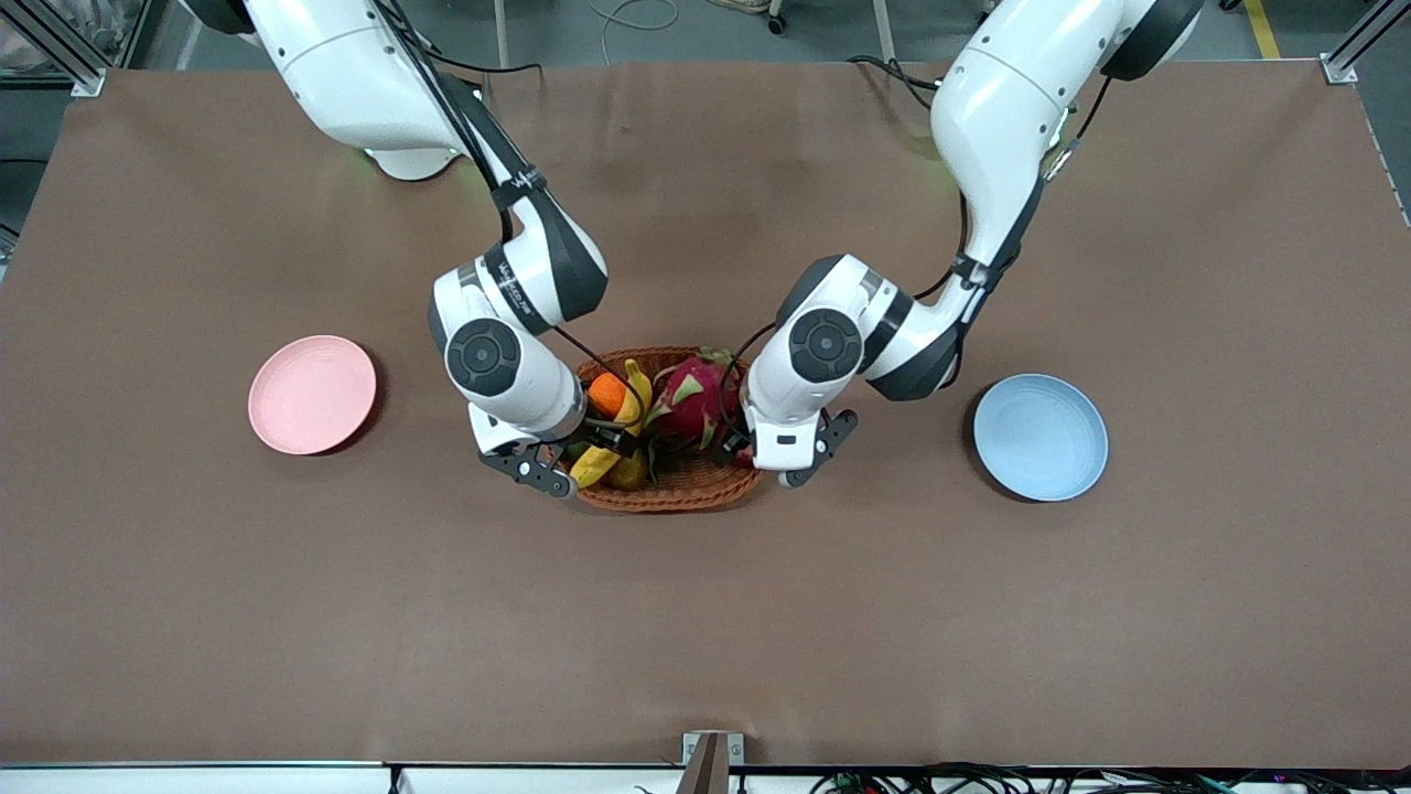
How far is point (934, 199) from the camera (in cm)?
126.6
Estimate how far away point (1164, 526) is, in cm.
106.0
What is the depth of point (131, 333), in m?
1.20
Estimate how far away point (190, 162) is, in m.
1.31
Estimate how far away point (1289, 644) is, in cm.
99.2
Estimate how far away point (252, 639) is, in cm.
102.6
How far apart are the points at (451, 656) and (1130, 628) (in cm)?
94.6
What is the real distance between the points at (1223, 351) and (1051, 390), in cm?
30.1
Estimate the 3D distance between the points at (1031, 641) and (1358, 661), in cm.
43.4
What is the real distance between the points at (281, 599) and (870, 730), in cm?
84.4
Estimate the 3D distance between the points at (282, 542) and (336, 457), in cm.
14.1
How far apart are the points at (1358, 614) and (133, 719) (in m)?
1.68
